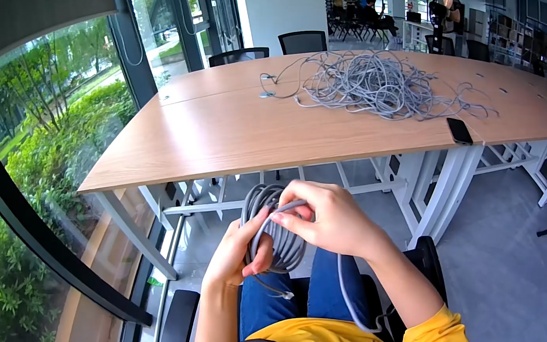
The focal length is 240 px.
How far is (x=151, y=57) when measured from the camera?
253.64 inches

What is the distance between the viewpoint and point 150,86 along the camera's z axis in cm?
131.2

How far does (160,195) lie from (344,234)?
1.114 m

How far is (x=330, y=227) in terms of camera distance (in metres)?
0.235

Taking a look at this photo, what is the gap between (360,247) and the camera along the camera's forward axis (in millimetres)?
231

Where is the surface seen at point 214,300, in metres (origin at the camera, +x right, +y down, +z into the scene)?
(-0.077, 0.169, 0.280)

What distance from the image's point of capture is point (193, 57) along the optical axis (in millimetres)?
2328

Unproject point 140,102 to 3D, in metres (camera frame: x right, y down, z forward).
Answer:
(-0.856, -0.446, 1.359)

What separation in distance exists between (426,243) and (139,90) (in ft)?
5.326

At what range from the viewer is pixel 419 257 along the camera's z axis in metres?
0.517

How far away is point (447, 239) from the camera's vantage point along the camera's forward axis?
1100 mm

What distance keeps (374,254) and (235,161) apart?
491mm

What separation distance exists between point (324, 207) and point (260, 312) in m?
0.431

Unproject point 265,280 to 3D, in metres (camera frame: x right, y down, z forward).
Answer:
(-0.021, 0.292, 0.604)

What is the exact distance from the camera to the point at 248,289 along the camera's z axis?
59.3 cm

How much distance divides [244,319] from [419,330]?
0.444 m

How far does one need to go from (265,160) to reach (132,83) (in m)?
1.210

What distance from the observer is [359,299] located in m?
0.519

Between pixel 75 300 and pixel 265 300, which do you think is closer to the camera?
pixel 265 300
